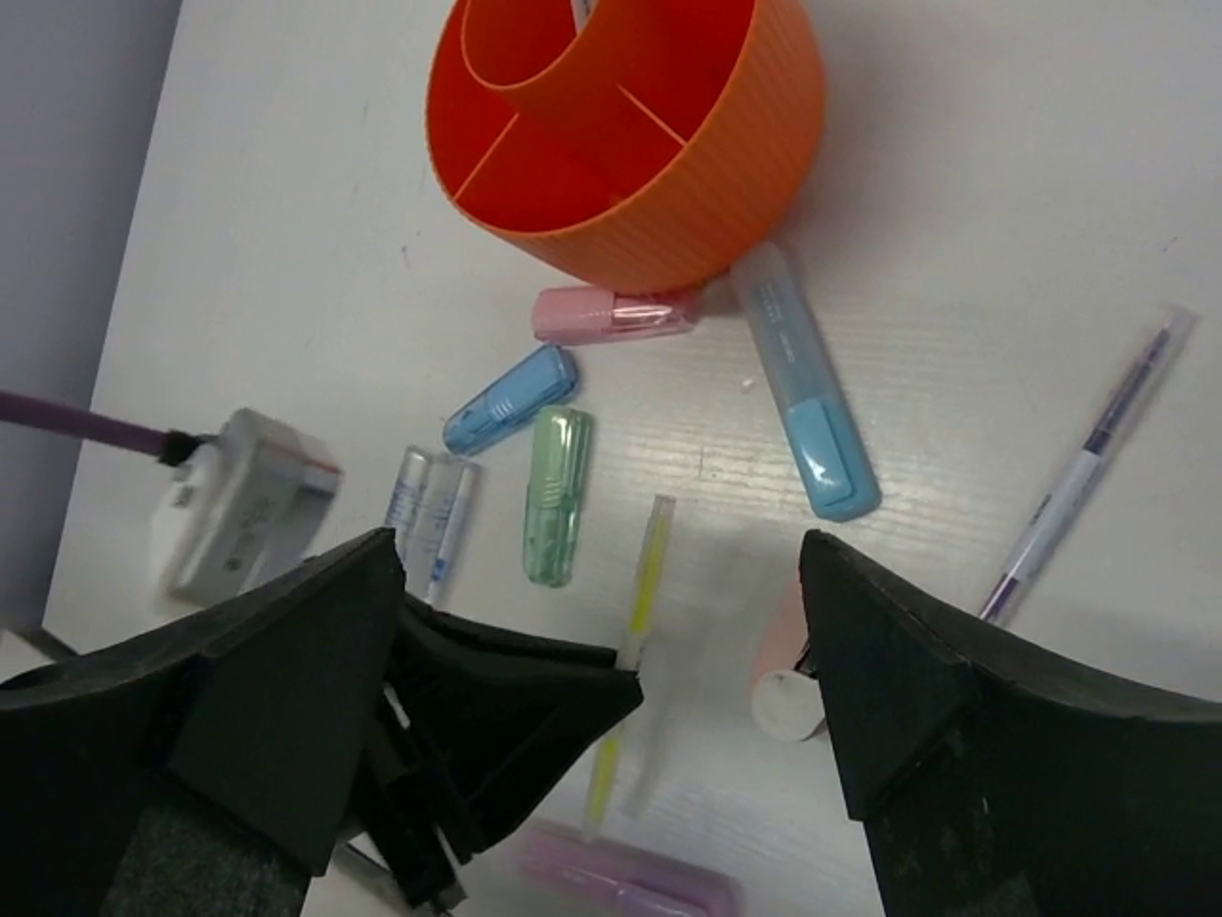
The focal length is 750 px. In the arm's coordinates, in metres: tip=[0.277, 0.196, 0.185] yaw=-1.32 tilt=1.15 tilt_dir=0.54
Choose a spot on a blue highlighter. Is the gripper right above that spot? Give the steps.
Blue highlighter: at (821, 430)
Going straight down, the gripper lands at: (854, 575)
Offset right in the picture: about -0.004 m
Offset up in the picture: about 0.053 m
Picture right, in the arm's axes = (cos(yaw), sin(yaw)) = (cos(-1.32), sin(-1.32)) = (0.248, -0.969)
Picture up, in the arm's axes = (-sin(yaw), cos(yaw)) = (0.969, 0.248)
Move = offset right * picture right + offset up * picture up = -0.004 * (0.248, -0.969) + 0.053 * (0.969, 0.248) = (0.050, 0.017) m
Goal = tip + move = (0.277, 0.196) + (0.050, 0.017) = (0.327, 0.213) m
Distance to move = sqrt(0.050^2 + 0.017^2) = 0.053 m
Lined up (within 0.02 m)? 0.053 >= 0.02, so no
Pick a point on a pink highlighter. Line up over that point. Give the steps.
Pink highlighter: at (569, 316)
Going straight down, the gripper lands at: (854, 575)
Offset right in the picture: about -0.123 m
Offset up in the picture: about 0.123 m
Picture right, in the arm's axes = (cos(yaw), sin(yaw)) = (cos(-1.32), sin(-1.32)) = (0.248, -0.969)
Picture up, in the arm's axes = (-sin(yaw), cos(yaw)) = (0.969, 0.248)
Move = offset right * picture right + offset up * picture up = -0.123 * (0.248, -0.969) + 0.123 * (0.969, 0.248) = (0.089, 0.150) m
Goal = tip + move = (0.277, 0.196) + (0.089, 0.150) = (0.366, 0.346) m
Distance to move = sqrt(0.089^2 + 0.150^2) = 0.174 m
Lined up already (within 0.02 m)? 0.174 >= 0.02, so no
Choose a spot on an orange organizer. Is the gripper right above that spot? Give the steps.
Orange organizer: at (634, 148)
Going straight down, the gripper lands at: (854, 575)
Offset right in the picture: about -0.050 m
Offset up in the picture: about 0.156 m
Picture right, in the arm's axes = (cos(yaw), sin(yaw)) = (cos(-1.32), sin(-1.32)) = (0.248, -0.969)
Picture up, in the arm's axes = (-sin(yaw), cos(yaw)) = (0.969, 0.248)
Move = offset right * picture right + offset up * picture up = -0.050 * (0.248, -0.969) + 0.156 * (0.969, 0.248) = (0.139, 0.087) m
Goal = tip + move = (0.277, 0.196) + (0.139, 0.087) = (0.416, 0.283) m
Distance to move = sqrt(0.139^2 + 0.087^2) = 0.164 m
Lined up (within 0.02 m)? 0.164 >= 0.02, so no
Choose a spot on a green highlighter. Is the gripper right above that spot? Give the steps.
Green highlighter: at (562, 428)
Going straight down, the gripper lands at: (854, 575)
Offset right in the picture: about -0.128 m
Offset up in the picture: about 0.070 m
Picture right, in the arm's axes = (cos(yaw), sin(yaw)) = (cos(-1.32), sin(-1.32)) = (0.248, -0.969)
Picture up, in the arm's axes = (-sin(yaw), cos(yaw)) = (0.969, 0.248)
Move = offset right * picture right + offset up * picture up = -0.128 * (0.248, -0.969) + 0.070 * (0.969, 0.248) = (0.036, 0.141) m
Goal = tip + move = (0.277, 0.196) + (0.036, 0.141) = (0.313, 0.337) m
Distance to move = sqrt(0.036^2 + 0.141^2) = 0.146 m
Lined up (within 0.02 m)? 0.146 >= 0.02, so no
